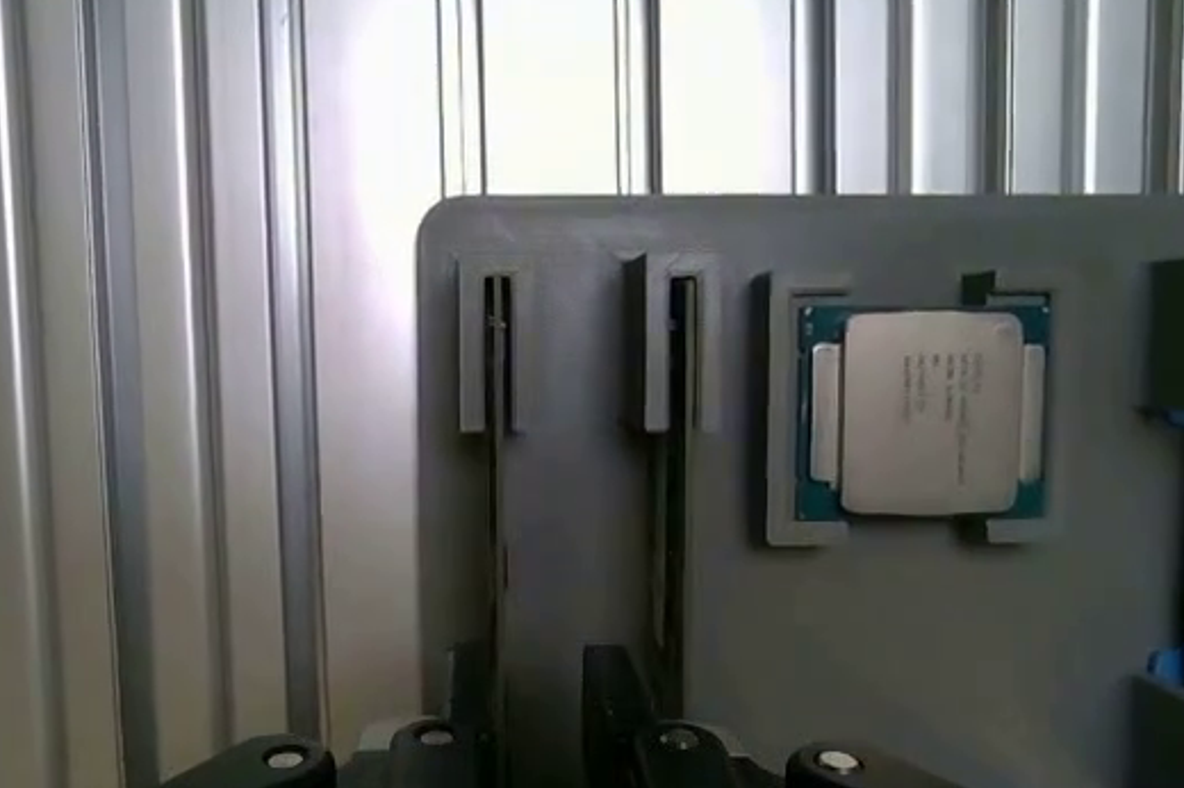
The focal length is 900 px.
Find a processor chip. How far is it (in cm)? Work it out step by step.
Position in the image: (930, 411)
Edge pixels: (932, 310), (932, 515)
Size in pixels = 515 - 310 = 205 px
True size ≈ 4.3 cm
Depth = focal length · true size / size in pixels = 900 · 4.3 / 205 = 18.9 cm
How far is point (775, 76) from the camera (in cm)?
20.2
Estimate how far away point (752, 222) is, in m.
0.196
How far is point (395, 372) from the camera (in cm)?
20.4
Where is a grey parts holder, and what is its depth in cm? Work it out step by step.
Position in the image: (975, 657)
Edge pixels: (420, 551), (1178, 551)
Size in pixels = 1178 - 420 = 758 px
True size ≈ 17.1 cm
Depth = focal length · true size / size in pixels = 900 · 17.1 / 758 = 20.3 cm
